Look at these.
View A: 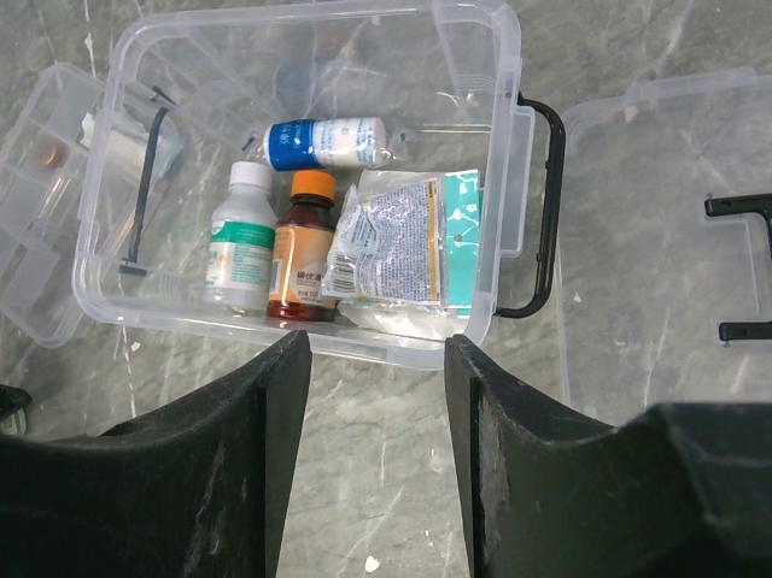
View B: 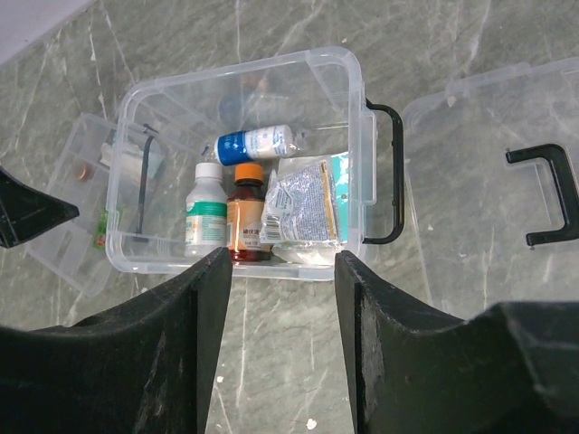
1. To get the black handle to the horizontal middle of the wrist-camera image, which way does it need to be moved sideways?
Left
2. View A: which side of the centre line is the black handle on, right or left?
Right
